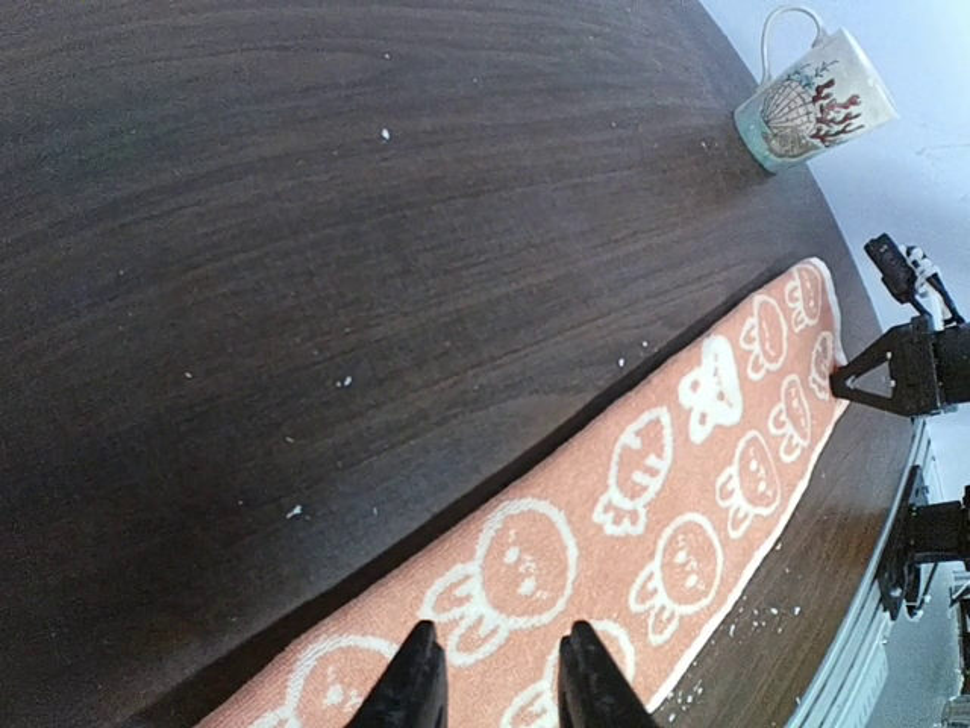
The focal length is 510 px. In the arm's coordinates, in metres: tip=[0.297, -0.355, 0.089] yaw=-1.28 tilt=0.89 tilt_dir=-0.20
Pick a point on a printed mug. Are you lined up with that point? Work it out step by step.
Printed mug: at (829, 99)
Where the gripper would land if lowered straight down: (392, 603)
Gap right in the picture ≈ 0.292 m
Gap up in the picture ≈ 0.337 m
Picture right, in the arm's axes = (cos(yaw), sin(yaw)) = (cos(-1.28), sin(-1.28)) = (0.287, -0.958)
Picture up, in the arm's axes = (-sin(yaw), cos(yaw)) = (0.958, 0.287)
Move = gap right × picture right + gap up × picture up = 0.292 × (0.287, -0.958) + 0.337 × (0.958, 0.287) = (0.407, -0.183) m
Goal = tip + move = (0.297, -0.355) + (0.407, -0.183) = (0.704, -0.538) m
Distance to move = √(0.407² + (-0.183)²) = 0.446 m
Lined up (within 0.02 m)? 0.446 ≥ 0.02, so no
